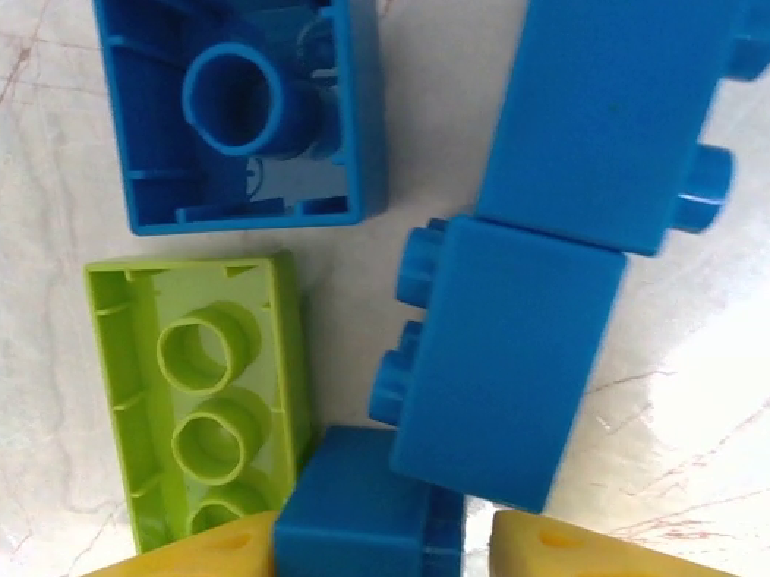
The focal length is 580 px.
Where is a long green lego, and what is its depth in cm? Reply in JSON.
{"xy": [199, 337], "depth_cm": 9.9}
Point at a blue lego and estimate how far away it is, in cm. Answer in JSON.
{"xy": [245, 81], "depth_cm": 8.1}
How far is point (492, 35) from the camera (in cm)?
8.3
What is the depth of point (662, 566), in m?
0.070
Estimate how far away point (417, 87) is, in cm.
8.7
